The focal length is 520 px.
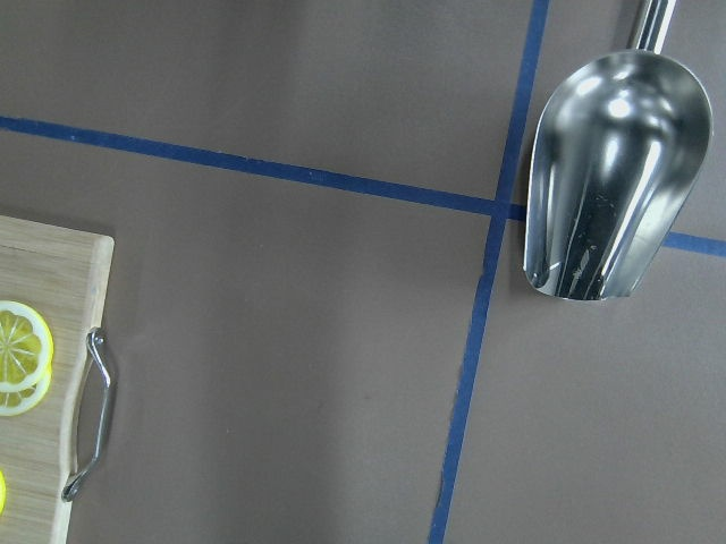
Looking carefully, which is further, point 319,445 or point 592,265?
point 319,445

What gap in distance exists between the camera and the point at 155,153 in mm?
347

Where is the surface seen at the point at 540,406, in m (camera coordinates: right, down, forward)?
(0.116, 0.089, 0.344)

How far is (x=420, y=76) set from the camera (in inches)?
13.30

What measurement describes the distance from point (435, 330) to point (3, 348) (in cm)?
27.6

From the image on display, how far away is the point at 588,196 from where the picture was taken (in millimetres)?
311

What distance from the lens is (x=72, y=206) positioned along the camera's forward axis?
0.351 metres

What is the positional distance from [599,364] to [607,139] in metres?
0.143

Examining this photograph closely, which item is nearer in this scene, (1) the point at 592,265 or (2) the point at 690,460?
(1) the point at 592,265

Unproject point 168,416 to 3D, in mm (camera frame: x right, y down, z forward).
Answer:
(-133, 99, 355)

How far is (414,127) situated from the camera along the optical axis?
33.9 cm

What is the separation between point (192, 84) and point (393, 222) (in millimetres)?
160

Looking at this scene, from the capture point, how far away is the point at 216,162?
0.346 meters

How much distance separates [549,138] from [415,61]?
99 millimetres

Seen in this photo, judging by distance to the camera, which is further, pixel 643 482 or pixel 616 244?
pixel 643 482

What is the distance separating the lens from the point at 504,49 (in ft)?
1.098

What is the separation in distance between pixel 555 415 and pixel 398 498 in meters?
0.117

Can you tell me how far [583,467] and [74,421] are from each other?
1.111 feet

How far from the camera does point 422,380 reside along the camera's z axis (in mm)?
347

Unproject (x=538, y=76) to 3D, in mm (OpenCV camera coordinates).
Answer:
(111, -124, 335)

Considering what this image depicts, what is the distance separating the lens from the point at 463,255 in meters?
0.342
